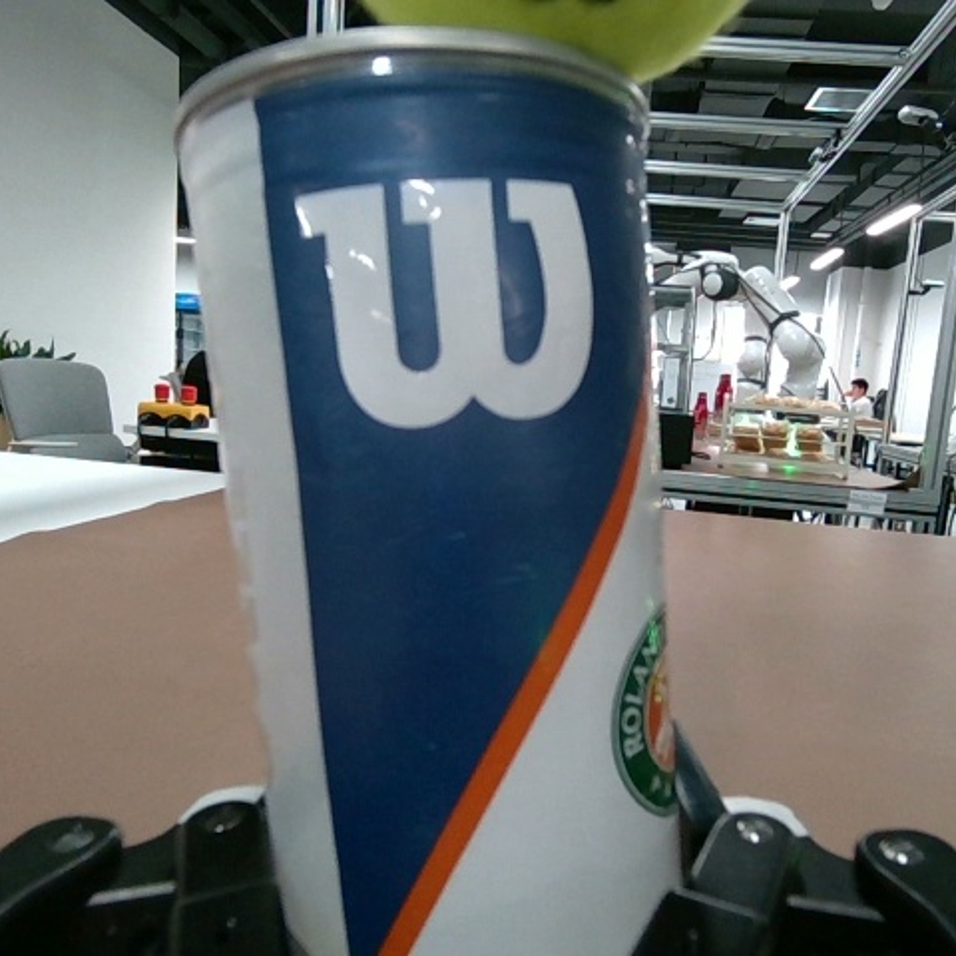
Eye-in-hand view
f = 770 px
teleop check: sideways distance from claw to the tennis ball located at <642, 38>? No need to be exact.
Right: 2 centimeters.
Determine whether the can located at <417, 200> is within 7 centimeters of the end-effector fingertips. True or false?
False.
